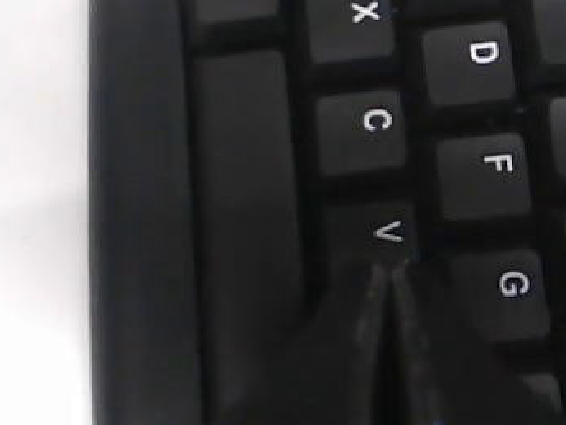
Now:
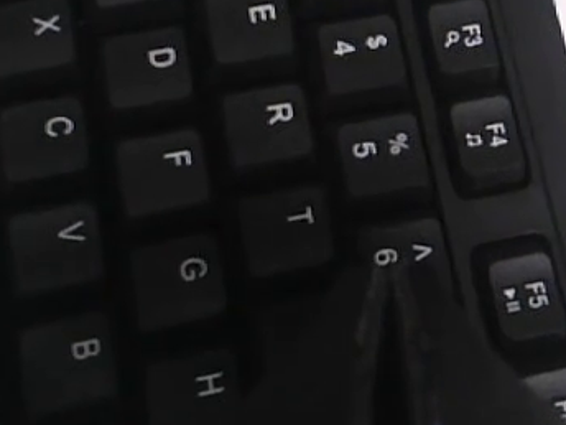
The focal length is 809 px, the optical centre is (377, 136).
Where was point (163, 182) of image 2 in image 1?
[483, 187]
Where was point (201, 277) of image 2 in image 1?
[522, 293]
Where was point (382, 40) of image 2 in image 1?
out of view
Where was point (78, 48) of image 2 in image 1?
[397, 38]
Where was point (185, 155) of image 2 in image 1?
[506, 160]
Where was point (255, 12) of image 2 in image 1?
out of view
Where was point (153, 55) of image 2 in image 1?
[475, 49]
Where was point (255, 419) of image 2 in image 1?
on the gripper
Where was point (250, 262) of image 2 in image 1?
out of view
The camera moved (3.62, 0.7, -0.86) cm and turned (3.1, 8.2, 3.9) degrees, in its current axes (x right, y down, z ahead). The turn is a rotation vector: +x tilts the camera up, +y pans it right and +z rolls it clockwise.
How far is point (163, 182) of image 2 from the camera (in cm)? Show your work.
Match in image 1: (483, 187)
Lens distortion: small
With the camera's turn undone = (483, 187) rotated by (-3.1, -8.2, -3.9) degrees = (372, 227)
Shift in x = 372 - 163 = 209 px
Pixels from centre = 372 - 377 = -5 px
Depth = (focal length × move right - pixels from centre × move ahead) / shift = (809 × 3.62 - (-5) × (-0.86)) / 209 = (2928.58 - 4.3) / 209 = 2924.28 / 209 = 14.0 cm
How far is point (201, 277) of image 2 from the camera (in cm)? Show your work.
Match in image 1: (522, 293)
Lens distortion: small
With the camera's turn undone = (522, 293) rotated by (-3.1, -8.2, -3.9) degrees = (417, 330)
Shift in x = 417 - 201 = 216 px
Pixels from centre = 417 - 377 = 40 px
Depth = (focal length × move right - pixels from centre × move ahead) / shift = (809 × 3.62 - 40 × (-0.86)) / 216 = (2928.58 - (-34.4)) / 216 = 2962.98 / 216 = 13.7 cm
